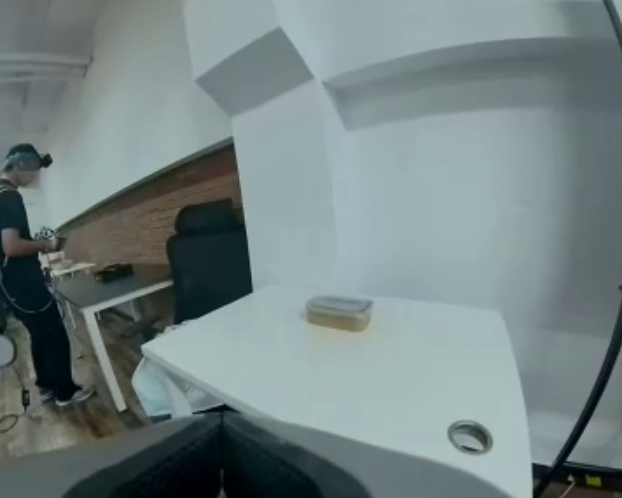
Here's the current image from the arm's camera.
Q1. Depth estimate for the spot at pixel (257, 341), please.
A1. About 59.0 centimetres from the camera.

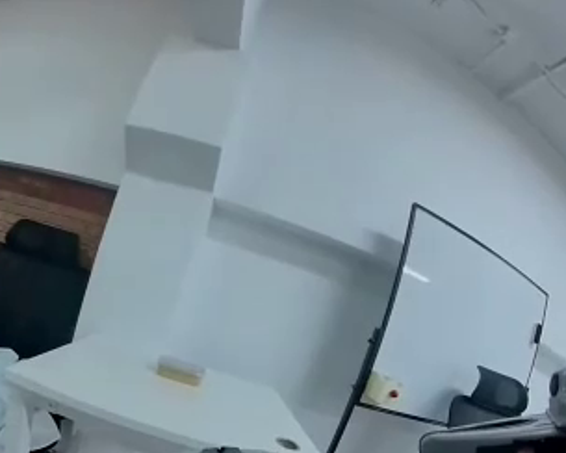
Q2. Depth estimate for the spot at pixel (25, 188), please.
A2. About 117.3 centimetres from the camera.

